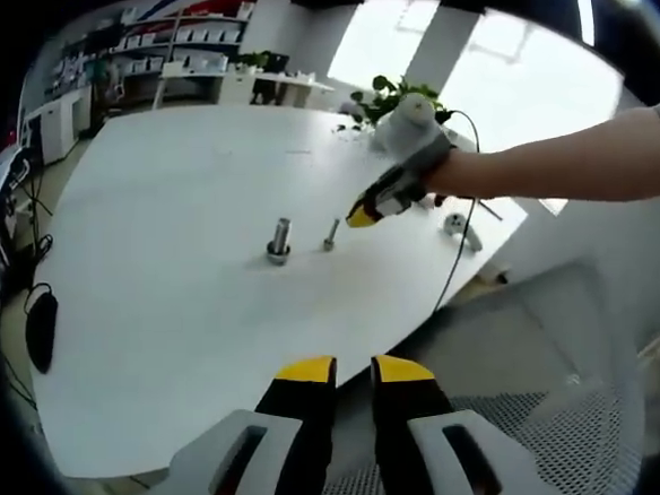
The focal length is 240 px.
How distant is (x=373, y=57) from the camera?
2790 millimetres

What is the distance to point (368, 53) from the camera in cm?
282.1

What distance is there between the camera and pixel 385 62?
2689mm

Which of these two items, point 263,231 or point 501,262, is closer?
point 263,231

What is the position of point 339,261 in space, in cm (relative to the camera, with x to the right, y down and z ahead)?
(1.6, 2.3, 39.1)

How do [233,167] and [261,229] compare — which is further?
[233,167]

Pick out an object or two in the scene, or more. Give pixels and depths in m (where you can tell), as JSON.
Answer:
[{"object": "thick stud", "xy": [279, 243], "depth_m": 0.332}, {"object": "grey mesh chair", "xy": [538, 427]}, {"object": "black mouse", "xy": [41, 328]}, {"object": "thin stud", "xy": [330, 237], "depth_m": 0.398}, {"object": "potted plant", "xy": [401, 92]}, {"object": "cable", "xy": [461, 234]}]

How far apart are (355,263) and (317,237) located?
0.081 metres

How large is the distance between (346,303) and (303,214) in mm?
203

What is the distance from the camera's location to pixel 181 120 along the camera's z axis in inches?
26.38

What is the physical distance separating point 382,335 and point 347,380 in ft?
0.286

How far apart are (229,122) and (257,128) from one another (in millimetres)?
113

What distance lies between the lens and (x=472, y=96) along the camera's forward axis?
78.49 inches

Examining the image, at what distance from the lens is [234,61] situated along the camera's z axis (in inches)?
93.06

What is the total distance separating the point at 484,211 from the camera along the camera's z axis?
0.886 meters

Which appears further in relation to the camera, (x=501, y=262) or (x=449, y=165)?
(x=501, y=262)

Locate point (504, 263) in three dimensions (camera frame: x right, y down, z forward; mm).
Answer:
(1852, 170, 2059)

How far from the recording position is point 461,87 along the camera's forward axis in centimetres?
204.1
